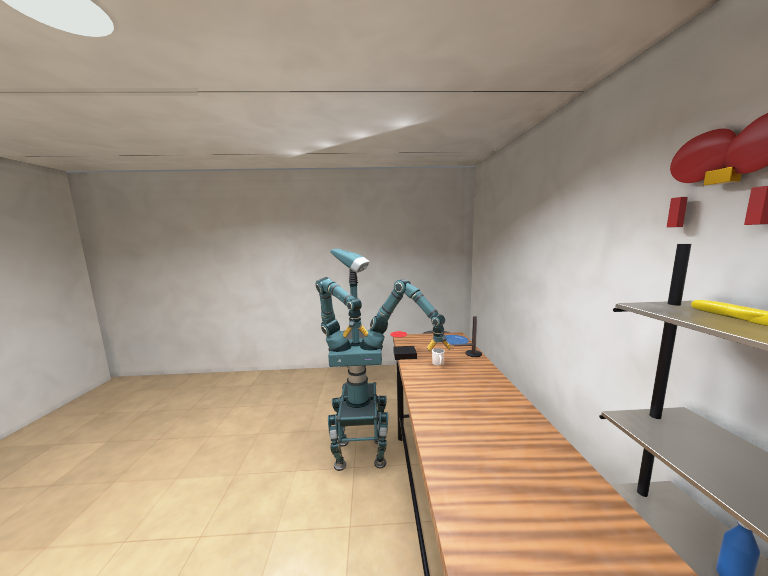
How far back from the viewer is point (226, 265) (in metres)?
3.568

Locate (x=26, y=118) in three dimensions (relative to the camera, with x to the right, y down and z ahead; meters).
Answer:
(-2.384, -1.130, 1.861)

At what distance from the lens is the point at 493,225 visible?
9.767 ft

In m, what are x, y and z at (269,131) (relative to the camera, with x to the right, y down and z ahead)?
(-0.896, -1.224, 2.183)

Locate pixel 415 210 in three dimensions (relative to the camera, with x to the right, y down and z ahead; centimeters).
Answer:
(40.1, -98.8, 355.7)

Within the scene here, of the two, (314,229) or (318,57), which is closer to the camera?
(318,57)

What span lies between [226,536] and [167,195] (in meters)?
3.546

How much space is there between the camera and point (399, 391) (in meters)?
2.372

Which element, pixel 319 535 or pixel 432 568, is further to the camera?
pixel 319 535

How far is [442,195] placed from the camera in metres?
3.539

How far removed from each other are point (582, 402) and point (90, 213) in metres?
5.335

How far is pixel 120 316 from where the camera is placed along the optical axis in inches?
142.52

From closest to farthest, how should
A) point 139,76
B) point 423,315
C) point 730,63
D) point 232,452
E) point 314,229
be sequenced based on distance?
point 730,63, point 139,76, point 232,452, point 314,229, point 423,315

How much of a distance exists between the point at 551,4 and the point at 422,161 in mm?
2178

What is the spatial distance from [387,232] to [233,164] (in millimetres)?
1906

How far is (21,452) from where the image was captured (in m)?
2.424

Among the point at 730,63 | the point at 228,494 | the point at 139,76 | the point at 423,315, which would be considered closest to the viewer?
the point at 730,63

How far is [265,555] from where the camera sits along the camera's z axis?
62.58 inches

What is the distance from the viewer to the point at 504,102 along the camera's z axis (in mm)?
1793

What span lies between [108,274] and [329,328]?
11.390 ft

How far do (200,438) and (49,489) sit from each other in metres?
0.934

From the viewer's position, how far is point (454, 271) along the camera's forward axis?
12.212ft

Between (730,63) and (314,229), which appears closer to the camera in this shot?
(730,63)
